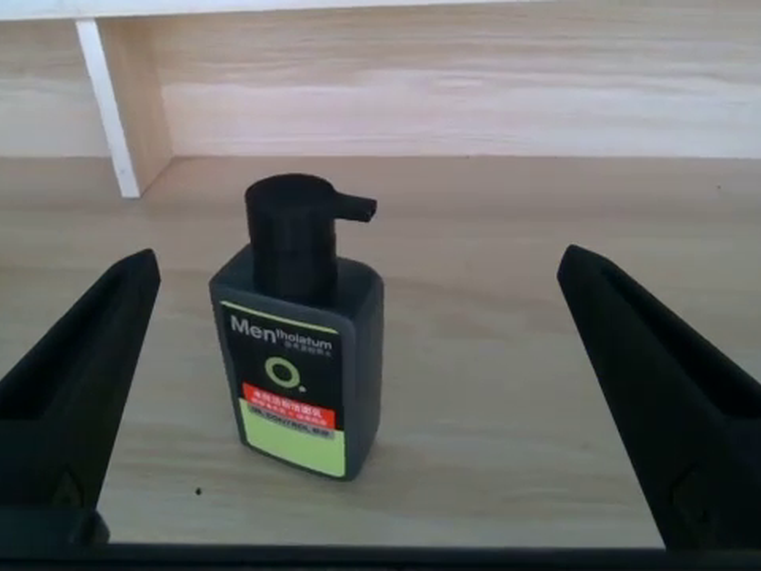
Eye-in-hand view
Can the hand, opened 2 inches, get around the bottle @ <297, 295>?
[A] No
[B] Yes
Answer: [A] No
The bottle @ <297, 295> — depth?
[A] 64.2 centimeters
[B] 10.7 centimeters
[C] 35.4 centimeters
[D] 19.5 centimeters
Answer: [D] 19.5 centimeters
